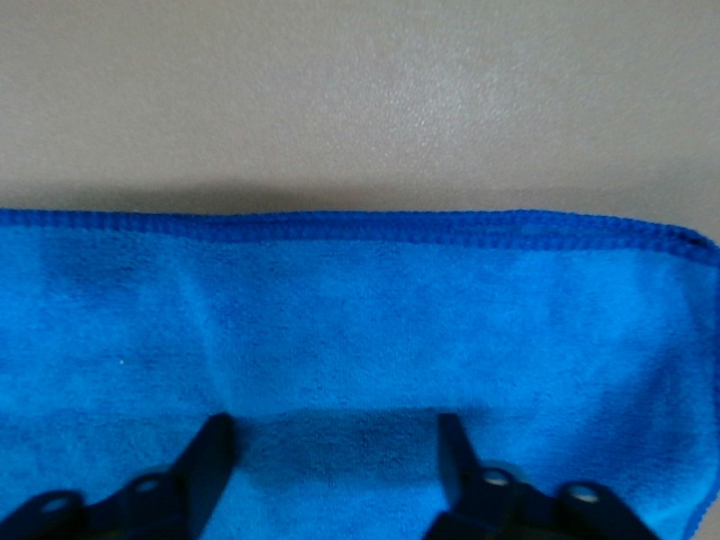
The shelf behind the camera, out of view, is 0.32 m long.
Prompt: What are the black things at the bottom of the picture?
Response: They are the two fingers of a gripper.

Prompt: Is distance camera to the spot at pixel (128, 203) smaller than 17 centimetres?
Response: Yes.

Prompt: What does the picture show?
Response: A blue cloth with a darker blue stitched edge lies on a plain beige-grey surface, with two black gripper fingers at the bottom of the view.

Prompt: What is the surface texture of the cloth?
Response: It looks soft and fuzzy, with a short pile.

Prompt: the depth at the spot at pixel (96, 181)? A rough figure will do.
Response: 13 centimetres.

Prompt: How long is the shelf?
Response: The shelf is 0.32 m long.

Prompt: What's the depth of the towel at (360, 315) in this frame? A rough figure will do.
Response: 14 centimetres.

